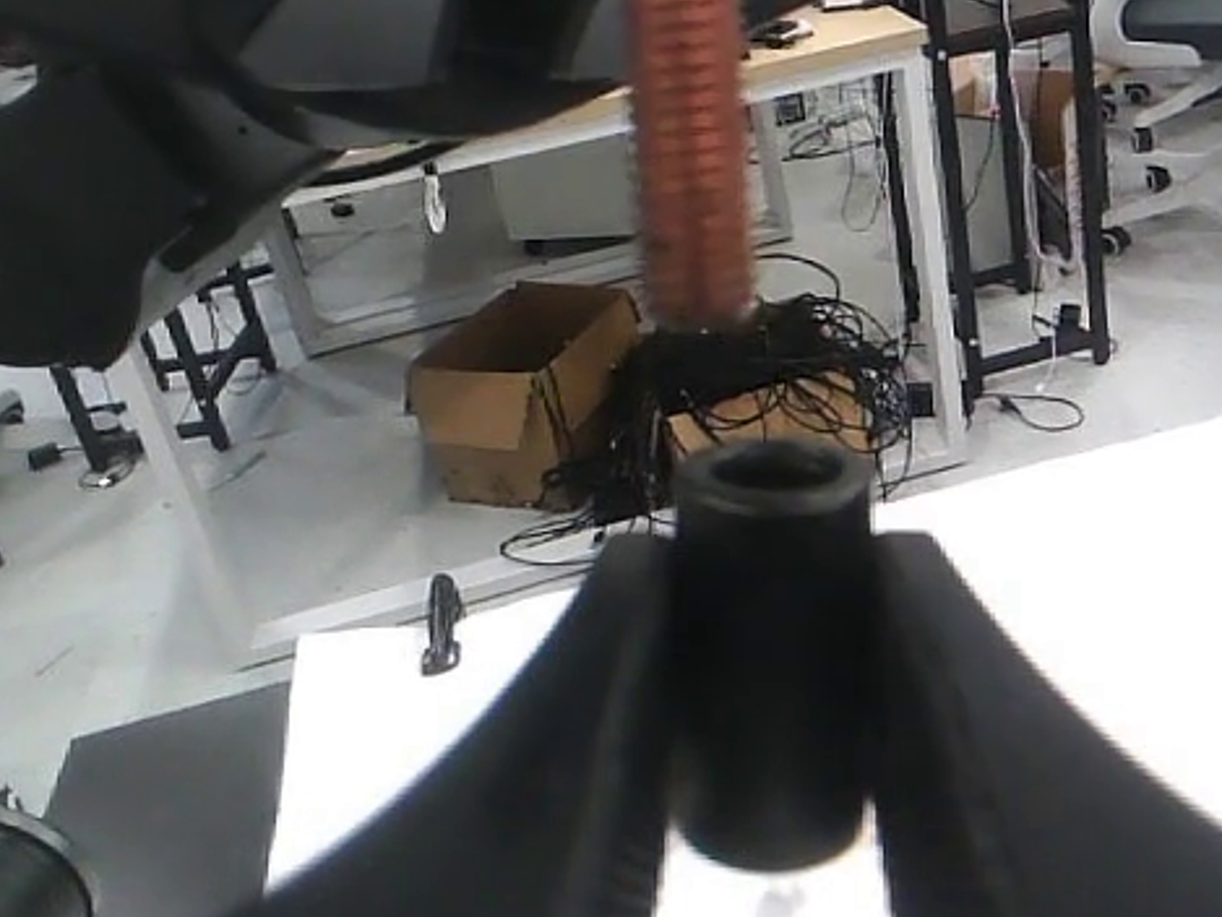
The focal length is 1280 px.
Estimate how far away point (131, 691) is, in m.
1.95
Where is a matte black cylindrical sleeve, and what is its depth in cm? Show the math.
Position in the image: (772, 642)
Opposite edges: (775, 436), (775, 874)
Apparent span = 874 - 436 = 438 px
Physical span ≈ 3.6 cm
Distance from the camera = focal length * physical span / apparent span = 1280 * 3.6 / 438 = 10.5 cm
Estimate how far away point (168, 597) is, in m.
2.17
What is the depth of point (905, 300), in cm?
254.3
